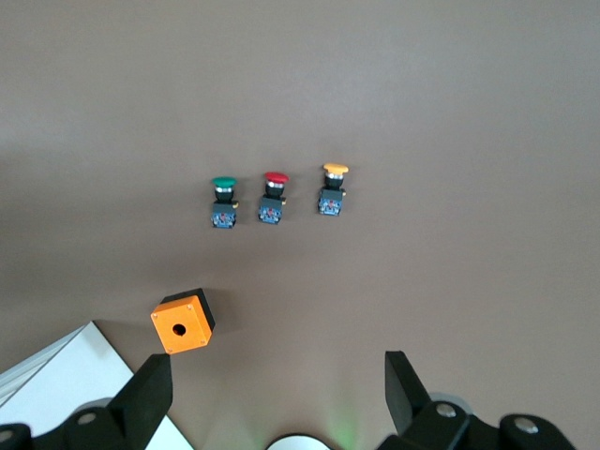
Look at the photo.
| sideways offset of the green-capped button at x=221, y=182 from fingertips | left: 0.109 m |
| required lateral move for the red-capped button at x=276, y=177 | left |
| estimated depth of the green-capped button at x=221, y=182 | 0.560 m |
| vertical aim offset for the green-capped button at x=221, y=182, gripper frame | up: 0.081 m |
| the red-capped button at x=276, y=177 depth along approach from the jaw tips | 0.408 m |
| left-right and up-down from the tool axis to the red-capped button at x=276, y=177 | left: 0.025 m and up: 0.088 m |
